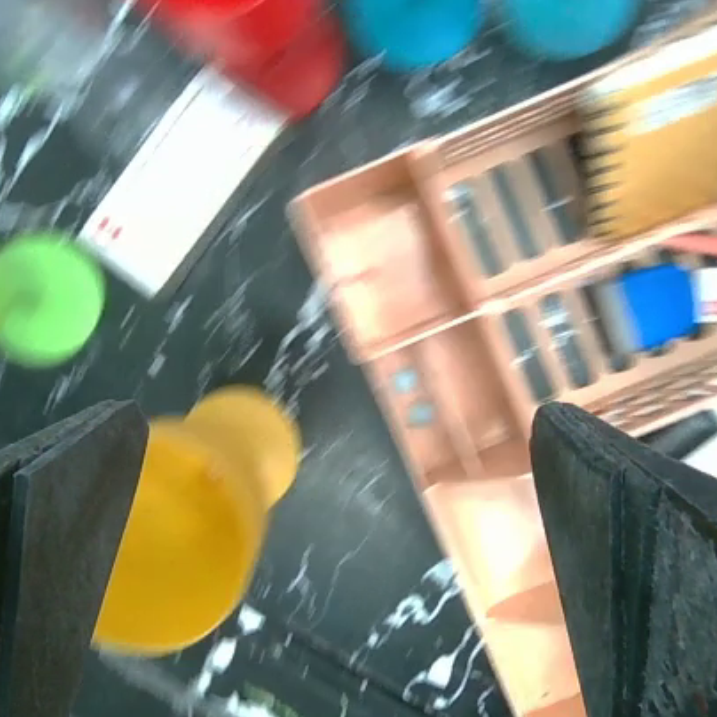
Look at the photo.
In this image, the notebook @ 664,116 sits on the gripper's right.
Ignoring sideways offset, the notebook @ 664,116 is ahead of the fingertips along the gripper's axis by 8.3 in.
